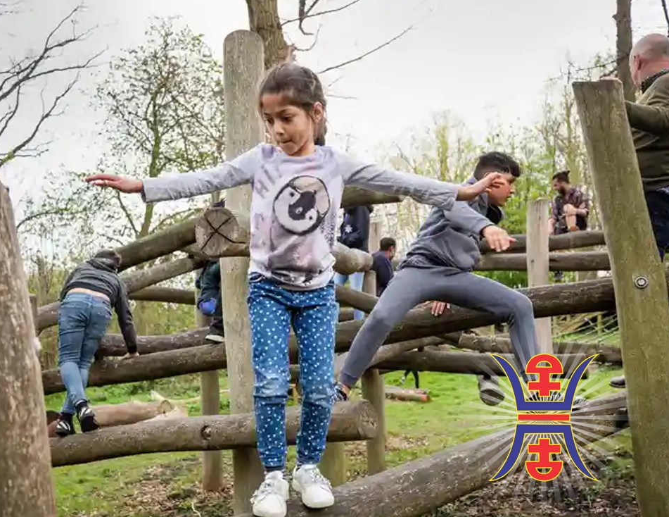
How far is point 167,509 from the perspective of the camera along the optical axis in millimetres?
6171

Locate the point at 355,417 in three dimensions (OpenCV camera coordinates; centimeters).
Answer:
(9, 65, 319)

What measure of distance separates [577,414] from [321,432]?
1.73 metres

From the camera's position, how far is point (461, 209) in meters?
3.25

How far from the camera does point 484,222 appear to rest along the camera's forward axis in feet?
10.2

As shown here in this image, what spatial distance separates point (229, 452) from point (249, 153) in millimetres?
6416

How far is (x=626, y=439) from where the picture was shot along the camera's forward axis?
677 centimetres

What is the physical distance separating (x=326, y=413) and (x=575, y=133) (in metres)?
17.4

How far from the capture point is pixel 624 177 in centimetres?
301

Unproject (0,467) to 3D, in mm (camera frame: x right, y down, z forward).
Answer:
(-642, 401, 1498)

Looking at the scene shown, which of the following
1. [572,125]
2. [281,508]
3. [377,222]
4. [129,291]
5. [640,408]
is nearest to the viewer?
[281,508]

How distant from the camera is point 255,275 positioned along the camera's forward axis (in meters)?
2.51

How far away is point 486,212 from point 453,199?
1238 mm

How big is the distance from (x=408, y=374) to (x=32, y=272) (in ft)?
20.2

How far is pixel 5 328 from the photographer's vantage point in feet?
5.06

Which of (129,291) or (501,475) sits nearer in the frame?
(501,475)

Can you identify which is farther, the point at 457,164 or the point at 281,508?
the point at 457,164

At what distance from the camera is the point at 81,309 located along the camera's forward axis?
4574 mm

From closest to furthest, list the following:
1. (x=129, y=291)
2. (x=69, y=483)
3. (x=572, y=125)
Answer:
(x=129, y=291) < (x=69, y=483) < (x=572, y=125)

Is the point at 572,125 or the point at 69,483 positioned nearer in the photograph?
the point at 69,483

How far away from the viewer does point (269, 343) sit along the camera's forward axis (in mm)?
2442

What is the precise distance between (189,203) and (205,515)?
7.96m

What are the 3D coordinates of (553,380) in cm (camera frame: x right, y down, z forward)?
(104, 58, 370)
